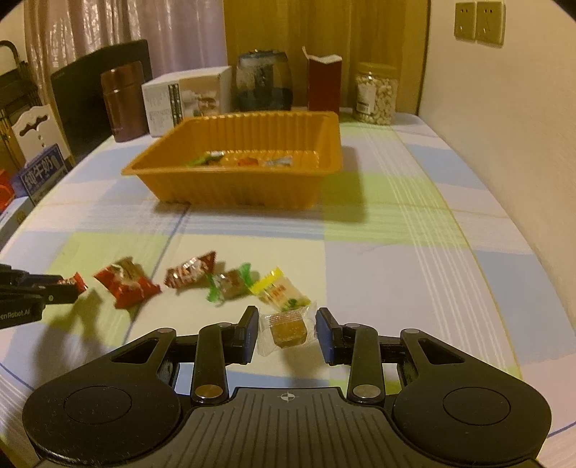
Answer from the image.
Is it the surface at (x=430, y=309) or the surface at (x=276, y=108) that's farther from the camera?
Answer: surface at (x=276, y=108)
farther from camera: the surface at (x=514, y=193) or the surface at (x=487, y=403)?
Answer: surface at (x=514, y=193)
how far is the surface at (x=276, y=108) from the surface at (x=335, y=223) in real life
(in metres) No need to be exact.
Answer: 0.36
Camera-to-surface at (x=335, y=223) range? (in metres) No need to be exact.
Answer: 0.30
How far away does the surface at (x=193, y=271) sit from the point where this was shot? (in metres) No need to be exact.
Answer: 0.23
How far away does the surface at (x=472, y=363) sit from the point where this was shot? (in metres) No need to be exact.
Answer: 0.06
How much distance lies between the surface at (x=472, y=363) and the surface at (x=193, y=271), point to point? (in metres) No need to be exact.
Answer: 0.22
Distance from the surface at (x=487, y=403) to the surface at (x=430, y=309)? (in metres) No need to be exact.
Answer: 0.19
